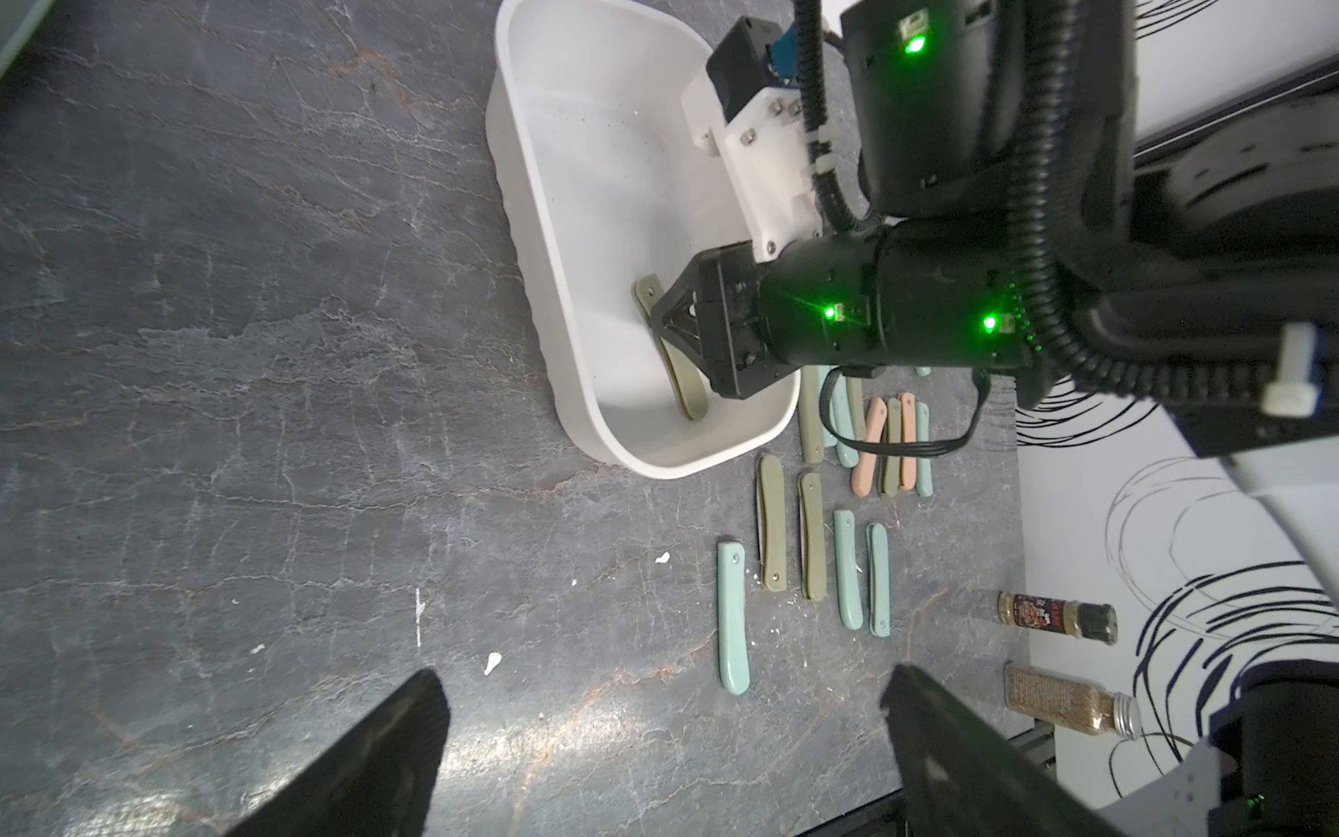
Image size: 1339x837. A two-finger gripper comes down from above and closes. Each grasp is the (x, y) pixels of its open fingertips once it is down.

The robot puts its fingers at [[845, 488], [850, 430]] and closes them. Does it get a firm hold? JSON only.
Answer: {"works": false, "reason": "off_balance"}

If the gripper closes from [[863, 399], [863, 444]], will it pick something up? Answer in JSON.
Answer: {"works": false, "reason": "finger_hits_object"}

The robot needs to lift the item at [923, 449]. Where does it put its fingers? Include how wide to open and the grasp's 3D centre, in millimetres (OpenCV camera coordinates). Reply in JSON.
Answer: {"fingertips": [[884, 430], [884, 474]], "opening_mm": 34, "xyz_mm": [186, 23, 393]}

